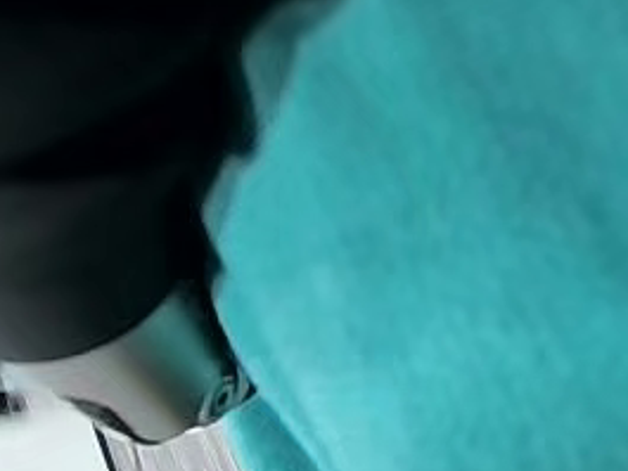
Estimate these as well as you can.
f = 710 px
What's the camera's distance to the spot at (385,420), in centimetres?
6.8
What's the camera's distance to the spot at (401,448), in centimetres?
6.7
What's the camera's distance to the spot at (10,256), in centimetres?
7.7
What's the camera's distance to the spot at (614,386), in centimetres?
6.5
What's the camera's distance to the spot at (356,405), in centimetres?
7.1
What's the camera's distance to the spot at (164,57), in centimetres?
6.9
